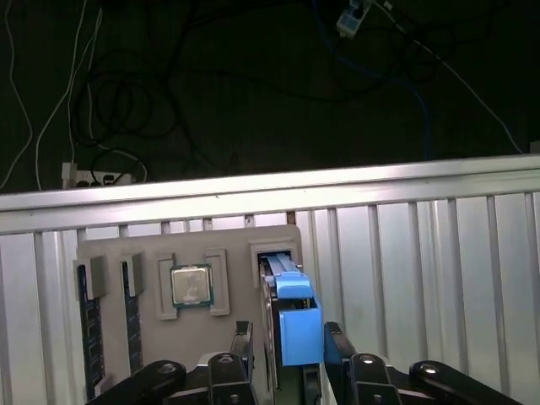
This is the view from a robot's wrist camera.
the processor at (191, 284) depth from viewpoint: 30 centimeters
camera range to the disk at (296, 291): 16 centimeters
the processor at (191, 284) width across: 4 centimeters
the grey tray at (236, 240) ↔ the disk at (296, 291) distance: 16 centimeters
